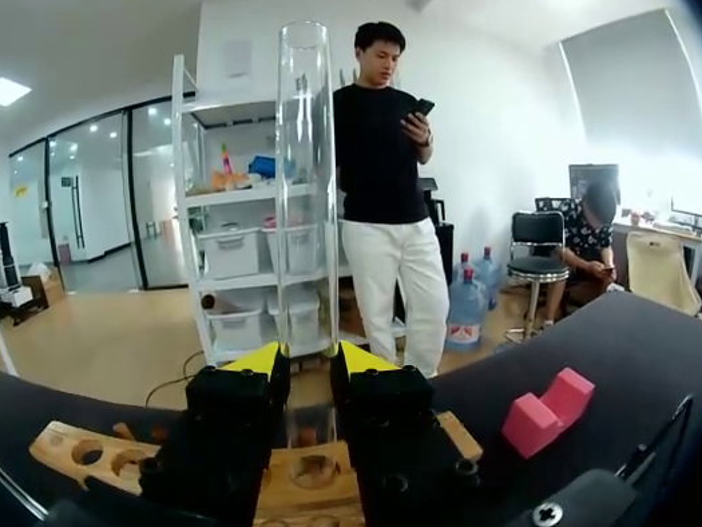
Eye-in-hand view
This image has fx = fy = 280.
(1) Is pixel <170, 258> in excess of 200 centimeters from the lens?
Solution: Yes.
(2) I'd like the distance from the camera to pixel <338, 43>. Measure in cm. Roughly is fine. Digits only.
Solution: 153
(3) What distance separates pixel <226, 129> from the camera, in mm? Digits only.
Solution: 1511
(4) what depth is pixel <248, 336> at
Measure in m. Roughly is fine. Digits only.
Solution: 1.40
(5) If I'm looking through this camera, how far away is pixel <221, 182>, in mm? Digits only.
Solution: 1230
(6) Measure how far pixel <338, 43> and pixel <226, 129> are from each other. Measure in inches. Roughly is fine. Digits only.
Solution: 39
